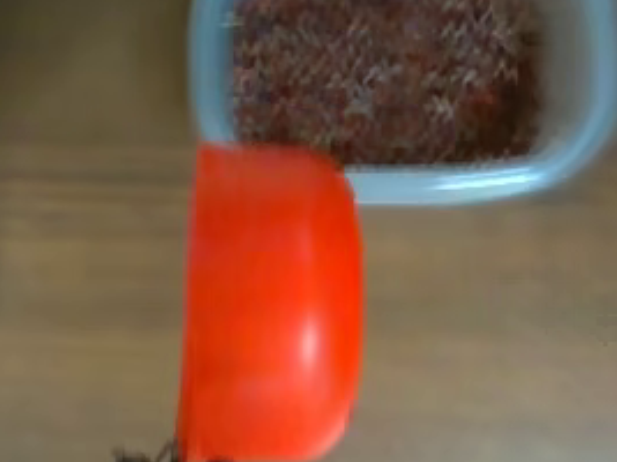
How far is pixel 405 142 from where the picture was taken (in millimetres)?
328

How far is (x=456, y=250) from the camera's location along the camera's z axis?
0.370 m

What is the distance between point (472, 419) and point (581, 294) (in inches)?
3.01

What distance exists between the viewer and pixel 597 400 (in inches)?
14.27

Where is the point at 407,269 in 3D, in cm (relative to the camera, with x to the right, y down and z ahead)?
(4.5, 1.8, 36.8)

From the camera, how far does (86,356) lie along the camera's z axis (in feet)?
1.172

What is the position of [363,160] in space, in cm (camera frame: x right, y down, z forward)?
(2.2, -3.0, 32.2)

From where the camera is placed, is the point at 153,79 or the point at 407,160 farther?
the point at 153,79

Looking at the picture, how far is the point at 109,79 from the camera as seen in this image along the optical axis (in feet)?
1.239

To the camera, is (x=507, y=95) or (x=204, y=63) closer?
(x=204, y=63)

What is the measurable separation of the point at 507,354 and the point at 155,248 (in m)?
0.172

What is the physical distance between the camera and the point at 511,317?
36.6 cm

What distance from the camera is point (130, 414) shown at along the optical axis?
0.355 meters

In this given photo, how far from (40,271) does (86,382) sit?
0.060m

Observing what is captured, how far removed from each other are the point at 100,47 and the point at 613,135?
0.256 m

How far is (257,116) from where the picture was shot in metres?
0.319

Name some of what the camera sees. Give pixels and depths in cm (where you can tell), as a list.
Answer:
- scoop (271, 303)
- tub (590, 40): 30.8 cm
